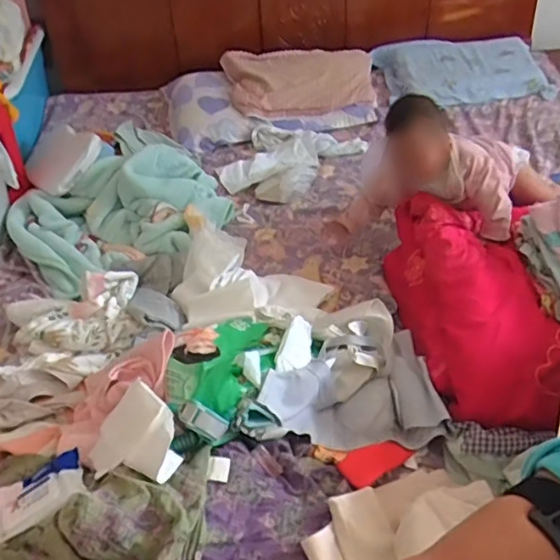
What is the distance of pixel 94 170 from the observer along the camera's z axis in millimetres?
1525

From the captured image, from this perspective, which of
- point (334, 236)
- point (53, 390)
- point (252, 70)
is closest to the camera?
point (53, 390)

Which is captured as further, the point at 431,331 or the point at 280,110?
the point at 280,110

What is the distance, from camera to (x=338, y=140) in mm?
1862

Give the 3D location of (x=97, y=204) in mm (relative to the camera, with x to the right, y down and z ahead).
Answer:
(-488, -203, 1562)

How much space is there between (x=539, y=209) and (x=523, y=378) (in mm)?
384

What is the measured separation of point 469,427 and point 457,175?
58.7 centimetres

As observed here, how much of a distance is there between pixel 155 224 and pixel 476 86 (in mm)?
1076

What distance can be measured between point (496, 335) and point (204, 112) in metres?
1.152

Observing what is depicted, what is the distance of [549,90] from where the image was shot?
1.733 m

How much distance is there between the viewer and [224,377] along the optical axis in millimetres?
1029

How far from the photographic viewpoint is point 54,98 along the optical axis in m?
2.010

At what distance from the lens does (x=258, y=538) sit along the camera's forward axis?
0.882 m

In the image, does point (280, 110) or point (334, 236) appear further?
point (280, 110)

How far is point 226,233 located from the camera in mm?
1599

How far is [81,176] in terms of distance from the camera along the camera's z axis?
1.533 meters

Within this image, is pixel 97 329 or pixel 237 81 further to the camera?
pixel 237 81

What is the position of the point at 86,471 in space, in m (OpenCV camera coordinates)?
(-0.332, 0.328, 1.003)

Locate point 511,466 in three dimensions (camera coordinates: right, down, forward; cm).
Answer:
(39.7, 31.9, 100.3)

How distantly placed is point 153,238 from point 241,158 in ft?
1.654

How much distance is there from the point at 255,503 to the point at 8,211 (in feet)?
3.496

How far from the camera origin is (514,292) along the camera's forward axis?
3.844 feet

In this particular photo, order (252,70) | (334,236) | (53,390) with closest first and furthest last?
(53,390) → (334,236) → (252,70)
